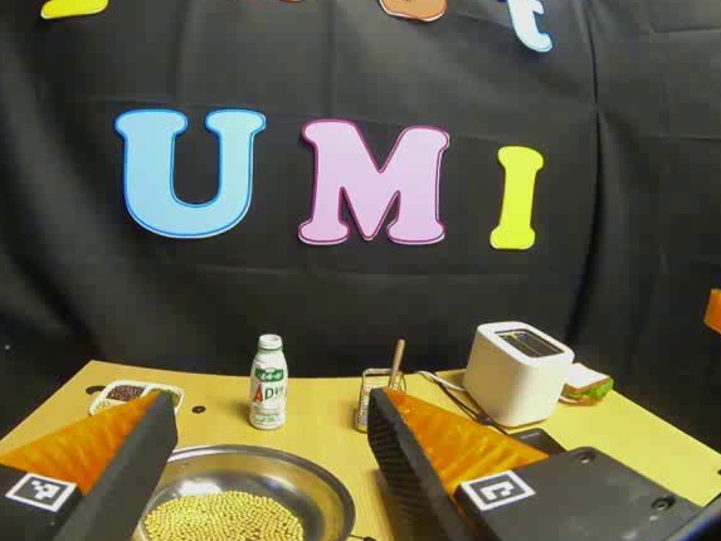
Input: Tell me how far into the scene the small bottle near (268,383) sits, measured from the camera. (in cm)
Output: approximately 64.8 cm
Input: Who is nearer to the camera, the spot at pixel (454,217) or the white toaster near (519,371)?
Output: the white toaster near (519,371)
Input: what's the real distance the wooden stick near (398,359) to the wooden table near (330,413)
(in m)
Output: approximately 0.179 m
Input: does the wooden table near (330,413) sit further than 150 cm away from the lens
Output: no
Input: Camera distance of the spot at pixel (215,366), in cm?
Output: approximately 91.7 cm
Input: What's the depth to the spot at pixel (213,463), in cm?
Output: approximately 50.1 cm
